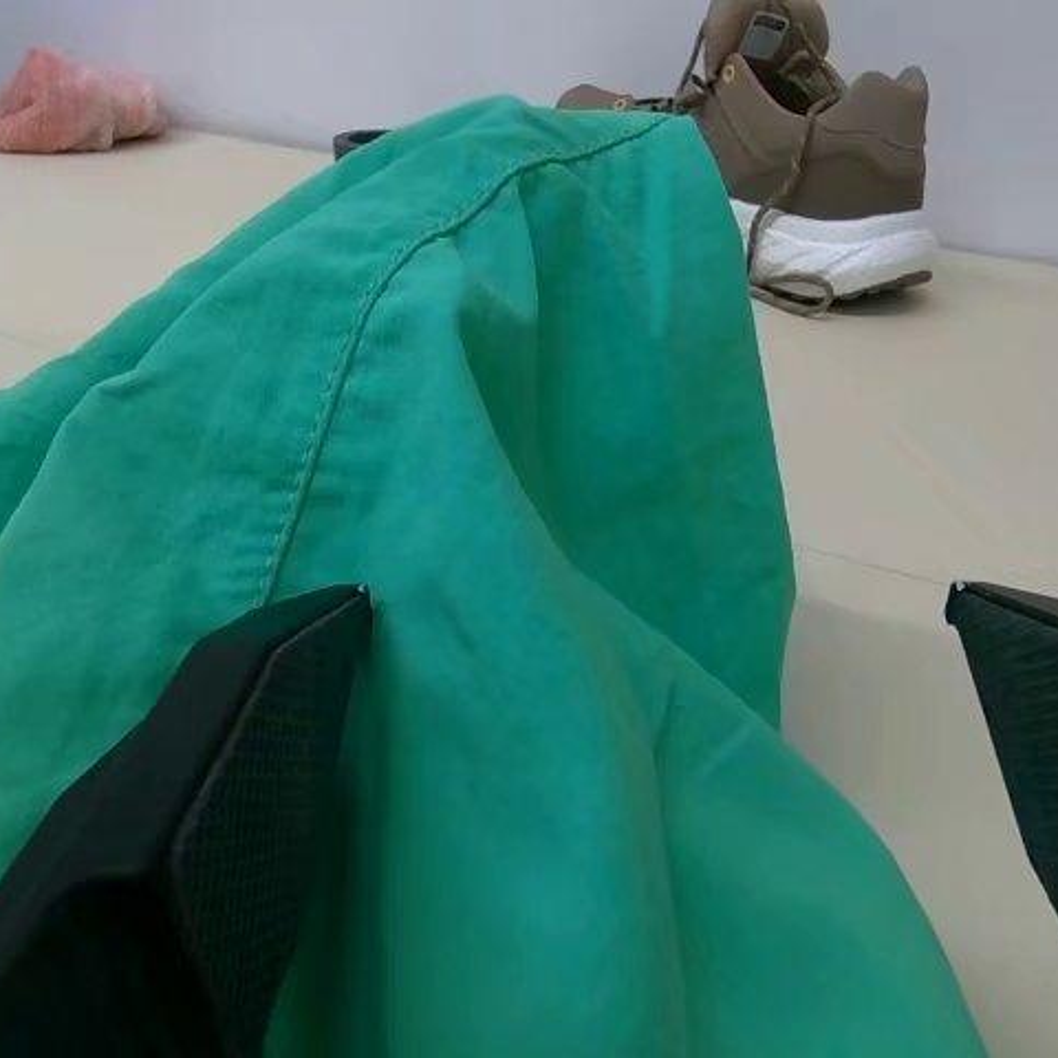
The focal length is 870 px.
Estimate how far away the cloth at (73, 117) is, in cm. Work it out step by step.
Real span ≈ 6.2 cm
Opposite edges: (73, 62), (73, 150)
Apparent span = 150 − 62 = 88 px
Depth = focal length × real span ÷ apparent span = 870 × 6.2 ÷ 88 = 61.3 cm
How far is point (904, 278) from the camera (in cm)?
44.7
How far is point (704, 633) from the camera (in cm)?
16.3
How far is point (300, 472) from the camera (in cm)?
11.1
